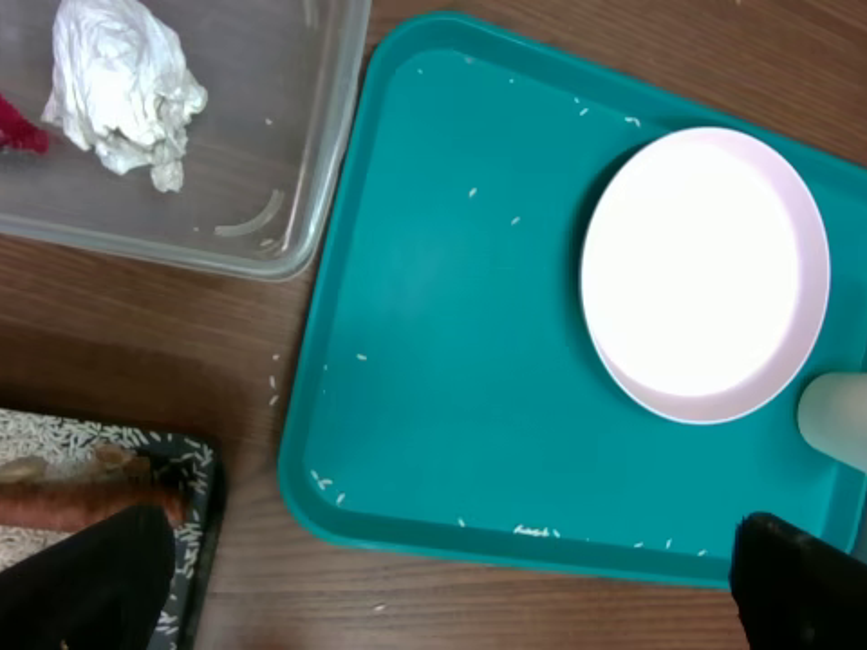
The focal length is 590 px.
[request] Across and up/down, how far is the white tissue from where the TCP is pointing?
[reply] 5.7 inches left; 1.9 inches up
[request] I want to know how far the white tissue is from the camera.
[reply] roughly 10.1 inches
